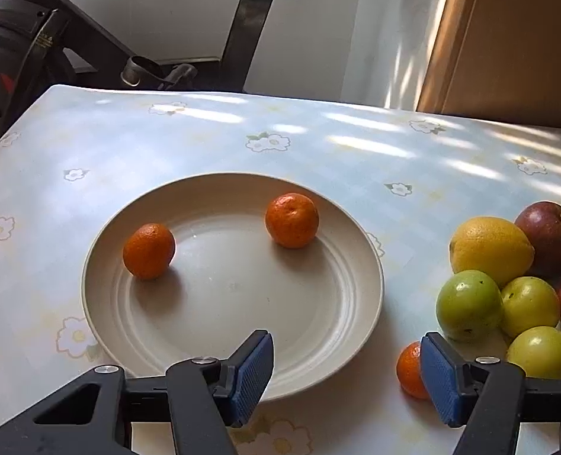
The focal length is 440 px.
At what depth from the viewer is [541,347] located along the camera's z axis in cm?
22.5

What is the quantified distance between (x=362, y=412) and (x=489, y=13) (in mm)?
516

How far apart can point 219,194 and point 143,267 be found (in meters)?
0.099

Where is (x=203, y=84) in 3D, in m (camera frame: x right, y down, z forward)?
(-0.166, -0.293, 0.869)

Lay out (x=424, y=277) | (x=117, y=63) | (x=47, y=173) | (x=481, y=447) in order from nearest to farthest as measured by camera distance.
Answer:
1. (x=481, y=447)
2. (x=424, y=277)
3. (x=47, y=173)
4. (x=117, y=63)

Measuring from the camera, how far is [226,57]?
84.0cm

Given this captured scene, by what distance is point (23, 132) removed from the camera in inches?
17.47

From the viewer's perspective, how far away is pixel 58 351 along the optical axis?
251 millimetres

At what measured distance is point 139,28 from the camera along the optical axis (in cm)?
104.5

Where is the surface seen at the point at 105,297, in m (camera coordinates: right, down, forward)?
(-0.115, 0.045, 0.268)

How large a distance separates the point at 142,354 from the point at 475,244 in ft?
0.771

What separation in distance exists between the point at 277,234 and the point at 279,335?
0.250 feet

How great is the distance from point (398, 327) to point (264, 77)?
1.017m

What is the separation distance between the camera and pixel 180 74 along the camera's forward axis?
0.690 metres

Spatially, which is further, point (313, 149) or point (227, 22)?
point (227, 22)

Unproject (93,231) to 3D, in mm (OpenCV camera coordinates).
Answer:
(-152, 2, 333)

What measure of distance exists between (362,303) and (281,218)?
83mm

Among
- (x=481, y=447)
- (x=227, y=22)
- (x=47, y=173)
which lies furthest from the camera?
(x=227, y=22)

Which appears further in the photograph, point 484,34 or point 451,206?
point 484,34

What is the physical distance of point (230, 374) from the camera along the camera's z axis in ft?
0.347

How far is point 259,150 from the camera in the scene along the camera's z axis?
0.435 meters

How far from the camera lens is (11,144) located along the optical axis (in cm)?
42.4

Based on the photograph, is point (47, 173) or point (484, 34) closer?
point (47, 173)
